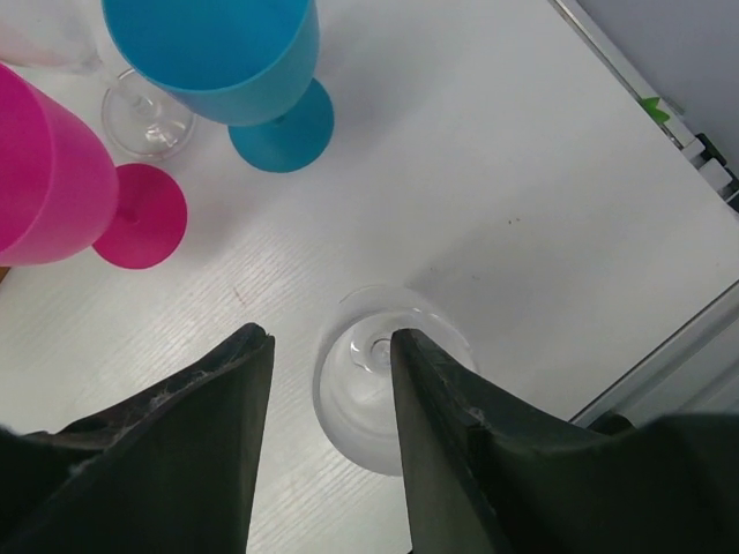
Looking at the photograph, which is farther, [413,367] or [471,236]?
[471,236]

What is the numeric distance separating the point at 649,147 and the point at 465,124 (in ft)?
0.426

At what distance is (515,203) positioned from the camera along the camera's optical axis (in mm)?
358

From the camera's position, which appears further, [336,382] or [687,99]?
[687,99]

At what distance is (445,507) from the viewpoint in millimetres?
83

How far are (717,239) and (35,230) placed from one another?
0.415 m

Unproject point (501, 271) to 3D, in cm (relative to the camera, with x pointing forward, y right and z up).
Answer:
(35.7, 9.2, 0.4)

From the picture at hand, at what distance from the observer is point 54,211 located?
0.617 ft

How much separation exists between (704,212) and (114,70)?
0.433 meters

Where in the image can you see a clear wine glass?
(372,387)

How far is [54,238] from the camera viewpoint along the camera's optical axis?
202 millimetres

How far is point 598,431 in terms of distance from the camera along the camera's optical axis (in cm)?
34.6

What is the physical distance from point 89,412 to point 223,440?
313 mm

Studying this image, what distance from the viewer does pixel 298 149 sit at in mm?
349

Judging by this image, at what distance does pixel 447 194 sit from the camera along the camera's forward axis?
35.6 centimetres

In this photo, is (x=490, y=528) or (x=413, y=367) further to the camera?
(x=413, y=367)

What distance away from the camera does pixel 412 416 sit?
0.372 feet

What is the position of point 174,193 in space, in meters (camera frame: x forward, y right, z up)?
(0.345, -0.138, 0.060)
